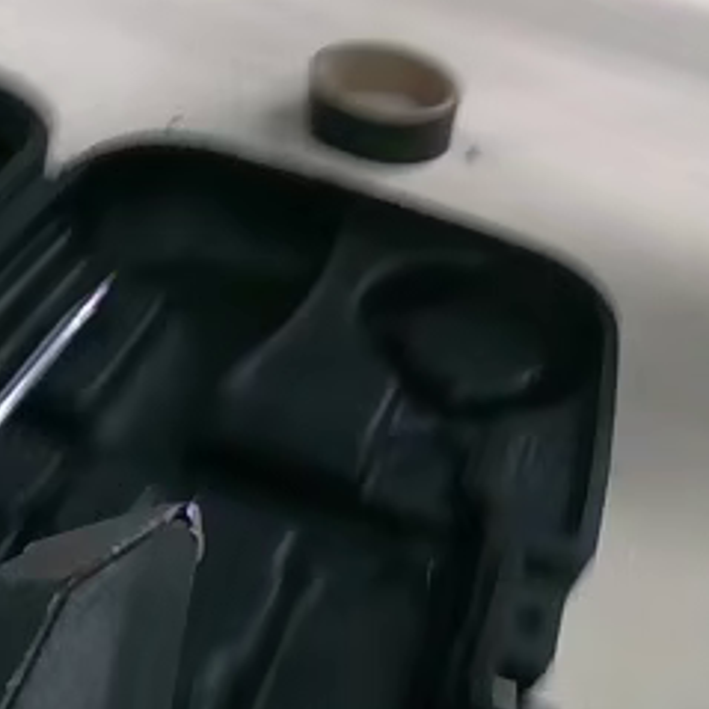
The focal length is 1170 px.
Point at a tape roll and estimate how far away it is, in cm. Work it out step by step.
Pixel: (378, 96)
Opposite edges: (308, 91), (455, 115)
Apparent size = √((455 - 308)² + (115 - 91)²) = 149 px
True size ≈ 4.5 cm
Distance = focal length × true size / apparent size = 1170 × 4.5 / 149 = 35.3 cm
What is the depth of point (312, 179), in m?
0.29
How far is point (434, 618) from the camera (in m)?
0.21
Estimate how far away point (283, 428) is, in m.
0.23
